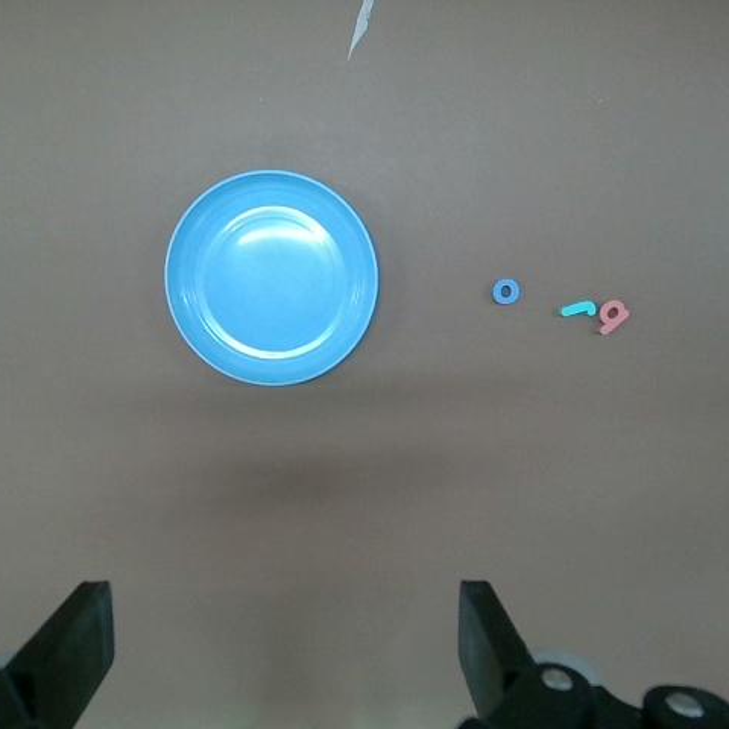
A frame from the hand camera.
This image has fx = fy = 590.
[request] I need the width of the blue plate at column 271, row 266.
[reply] ~0.20 metres
